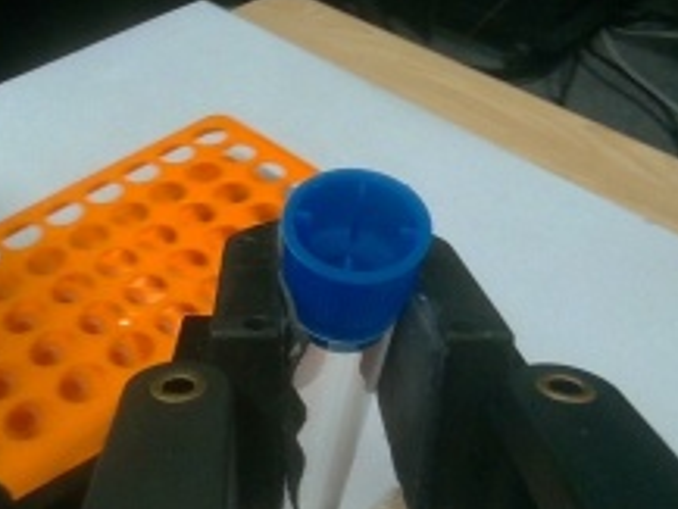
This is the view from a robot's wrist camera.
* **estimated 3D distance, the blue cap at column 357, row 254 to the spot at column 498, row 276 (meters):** 0.285
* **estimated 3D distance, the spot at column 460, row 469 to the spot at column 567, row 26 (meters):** 1.775
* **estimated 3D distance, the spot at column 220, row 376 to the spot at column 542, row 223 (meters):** 0.343
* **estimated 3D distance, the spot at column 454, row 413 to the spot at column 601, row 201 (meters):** 0.356
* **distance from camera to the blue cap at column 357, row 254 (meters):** 0.084
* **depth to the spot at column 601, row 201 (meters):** 0.404
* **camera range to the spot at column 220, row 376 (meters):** 0.071
